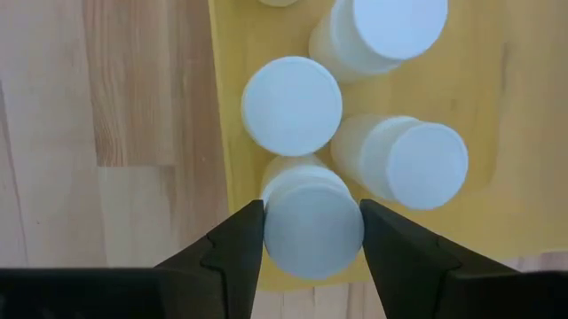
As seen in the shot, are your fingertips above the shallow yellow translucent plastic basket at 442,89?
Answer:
no
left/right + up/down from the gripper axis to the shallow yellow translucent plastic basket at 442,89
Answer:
right 0.093 meters; up 0.034 meters
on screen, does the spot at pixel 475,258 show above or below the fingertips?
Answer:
below
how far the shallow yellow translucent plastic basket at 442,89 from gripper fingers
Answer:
approximately 0.139 meters
